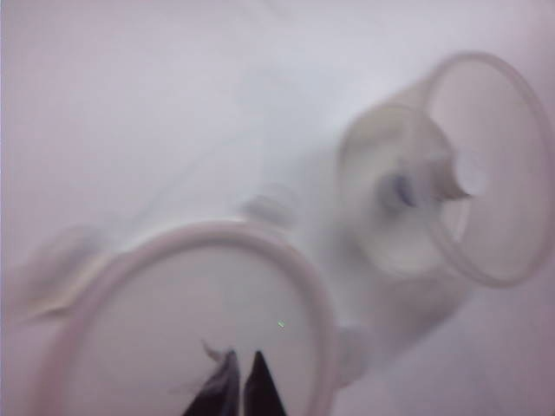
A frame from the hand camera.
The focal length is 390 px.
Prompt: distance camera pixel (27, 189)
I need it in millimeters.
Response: 176 millimeters

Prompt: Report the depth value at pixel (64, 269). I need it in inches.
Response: 7.0 inches

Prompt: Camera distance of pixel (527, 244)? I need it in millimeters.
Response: 295 millimeters

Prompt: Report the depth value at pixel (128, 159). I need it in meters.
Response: 0.201 meters

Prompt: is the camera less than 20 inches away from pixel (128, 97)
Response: Yes

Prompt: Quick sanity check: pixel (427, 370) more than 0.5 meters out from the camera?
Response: No

